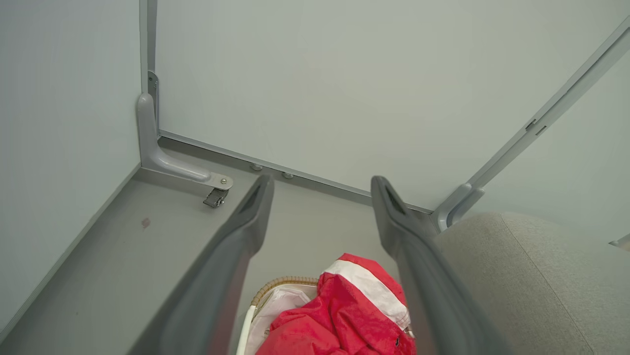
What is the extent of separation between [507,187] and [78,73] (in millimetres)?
1140

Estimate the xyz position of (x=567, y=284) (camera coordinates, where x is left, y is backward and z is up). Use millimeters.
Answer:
(-436, -389, -201)

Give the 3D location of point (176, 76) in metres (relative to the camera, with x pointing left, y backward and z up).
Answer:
(0.334, -0.563, 0.222)

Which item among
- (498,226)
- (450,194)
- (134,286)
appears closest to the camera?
(134,286)

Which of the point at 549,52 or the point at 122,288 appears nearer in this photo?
the point at 122,288

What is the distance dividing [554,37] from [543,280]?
54.2 centimetres

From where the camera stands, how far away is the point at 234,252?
0.07 metres

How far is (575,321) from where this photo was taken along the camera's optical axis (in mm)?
344

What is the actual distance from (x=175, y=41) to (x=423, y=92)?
0.60 meters

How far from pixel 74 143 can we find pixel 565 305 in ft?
2.63

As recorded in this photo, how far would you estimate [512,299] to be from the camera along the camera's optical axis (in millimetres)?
412

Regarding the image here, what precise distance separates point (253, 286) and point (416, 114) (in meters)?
0.59

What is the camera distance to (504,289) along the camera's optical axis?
42.9 cm

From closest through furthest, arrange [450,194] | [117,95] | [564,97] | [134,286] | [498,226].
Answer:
[117,95]
[134,286]
[498,226]
[564,97]
[450,194]

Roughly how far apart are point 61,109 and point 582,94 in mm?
1115

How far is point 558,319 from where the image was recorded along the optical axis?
0.35m

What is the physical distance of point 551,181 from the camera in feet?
2.67

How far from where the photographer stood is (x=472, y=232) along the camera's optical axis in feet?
1.76

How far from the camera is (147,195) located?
1.936 feet

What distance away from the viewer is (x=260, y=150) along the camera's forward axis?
706mm

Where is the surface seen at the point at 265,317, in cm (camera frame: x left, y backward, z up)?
(8.7, -40.4, -25.5)

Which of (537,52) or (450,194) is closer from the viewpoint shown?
(537,52)
